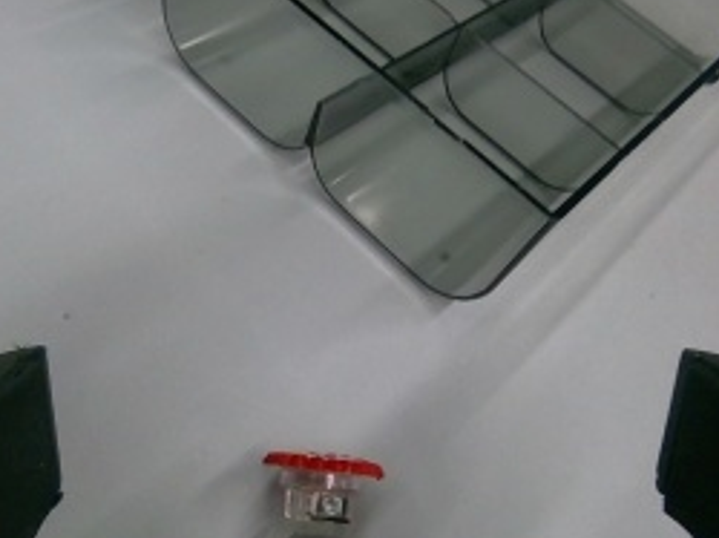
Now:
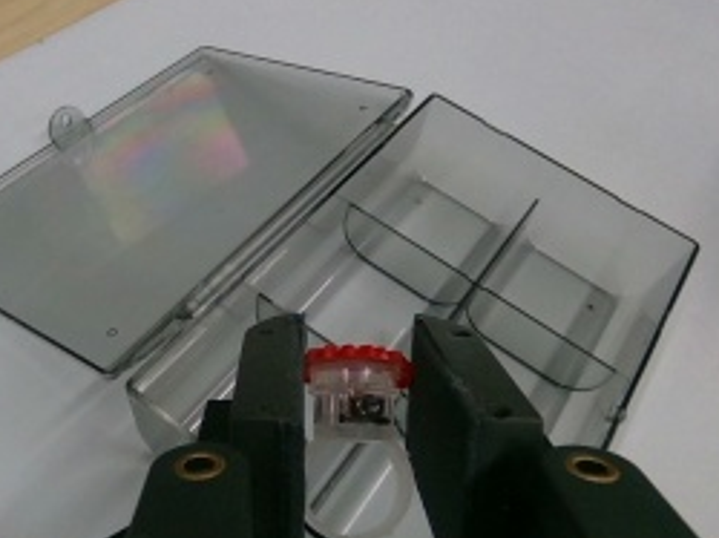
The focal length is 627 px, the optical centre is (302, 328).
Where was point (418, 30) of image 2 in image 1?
out of view
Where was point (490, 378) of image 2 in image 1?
on the gripper
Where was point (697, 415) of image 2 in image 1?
out of view
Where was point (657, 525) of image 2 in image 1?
on the gripper
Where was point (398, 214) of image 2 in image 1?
out of view
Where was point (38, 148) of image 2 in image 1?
out of view
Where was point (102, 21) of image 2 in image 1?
out of view
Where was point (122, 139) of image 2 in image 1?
out of view
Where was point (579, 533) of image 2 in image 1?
on the gripper
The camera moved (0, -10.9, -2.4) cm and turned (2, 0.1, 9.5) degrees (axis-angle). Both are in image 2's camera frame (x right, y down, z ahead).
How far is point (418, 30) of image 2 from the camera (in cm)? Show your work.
Match in image 1: out of view, so can't triangulate
Estimated depth ≈ 36.3 cm
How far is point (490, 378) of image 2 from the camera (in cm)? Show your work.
Match in image 1: it moves with the camera, so can't triangulate
Estimated depth ≈ 8.4 cm
